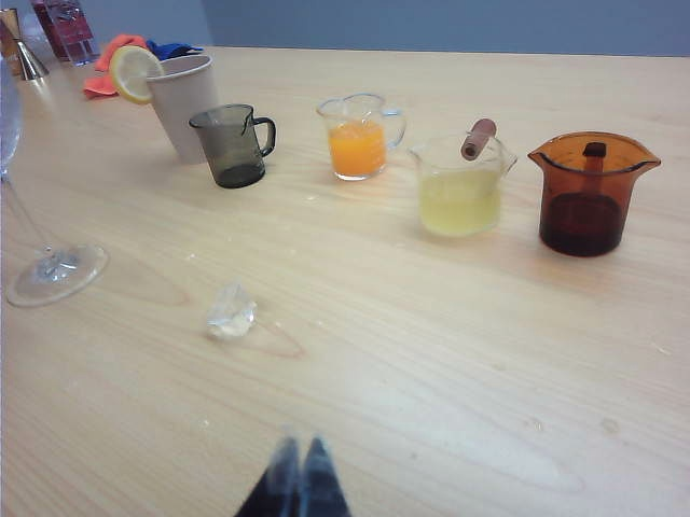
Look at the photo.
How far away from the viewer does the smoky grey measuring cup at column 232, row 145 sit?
The camera is 17.4 in from the smoky grey measuring cup at column 232, row 145.
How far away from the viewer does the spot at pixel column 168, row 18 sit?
The camera is 93.2 in from the spot at pixel column 168, row 18.
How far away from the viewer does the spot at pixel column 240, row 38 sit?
The camera is 97.2 in from the spot at pixel column 240, row 38.
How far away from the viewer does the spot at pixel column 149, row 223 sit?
The camera is 16.9 in from the spot at pixel column 149, row 223.
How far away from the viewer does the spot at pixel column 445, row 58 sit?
The camera is 27.4 in from the spot at pixel column 445, row 58.
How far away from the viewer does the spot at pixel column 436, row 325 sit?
The camera is 11.2 in from the spot at pixel column 436, row 325.
